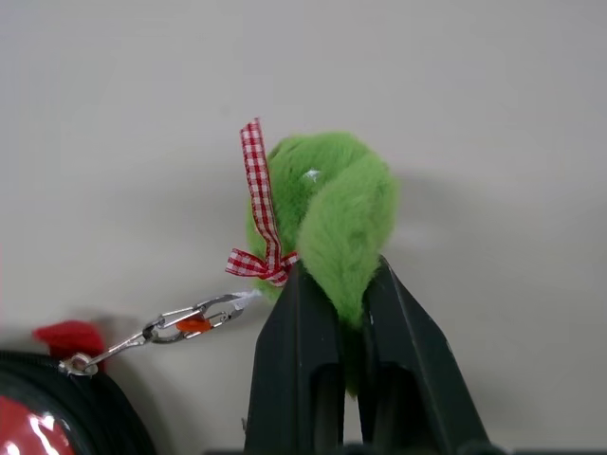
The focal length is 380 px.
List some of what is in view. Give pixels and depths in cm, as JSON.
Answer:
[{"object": "green fluffy charm", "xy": [332, 218], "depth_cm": 7.4}]

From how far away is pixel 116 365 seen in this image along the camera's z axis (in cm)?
15.6

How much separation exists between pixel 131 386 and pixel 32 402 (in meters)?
0.034

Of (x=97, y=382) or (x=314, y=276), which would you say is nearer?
(x=314, y=276)

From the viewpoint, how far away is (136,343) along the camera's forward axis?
155 millimetres

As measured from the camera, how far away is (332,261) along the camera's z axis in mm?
70

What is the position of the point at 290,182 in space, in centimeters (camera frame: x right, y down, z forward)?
(-0.3, -1.2, 10.3)

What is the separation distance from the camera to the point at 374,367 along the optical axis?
0.204 ft

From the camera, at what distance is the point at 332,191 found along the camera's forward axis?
0.079 metres

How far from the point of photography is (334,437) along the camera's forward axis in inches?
2.55

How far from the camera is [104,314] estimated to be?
0.538 ft

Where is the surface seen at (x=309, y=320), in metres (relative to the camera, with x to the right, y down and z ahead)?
(0.002, 0.016, 0.065)

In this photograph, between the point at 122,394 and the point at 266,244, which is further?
the point at 122,394

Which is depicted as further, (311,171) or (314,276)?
(311,171)

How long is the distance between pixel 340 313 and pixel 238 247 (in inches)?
3.75

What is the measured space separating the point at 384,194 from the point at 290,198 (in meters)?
0.029

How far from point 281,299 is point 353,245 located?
0.017 m

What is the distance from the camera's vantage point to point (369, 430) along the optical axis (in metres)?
0.068
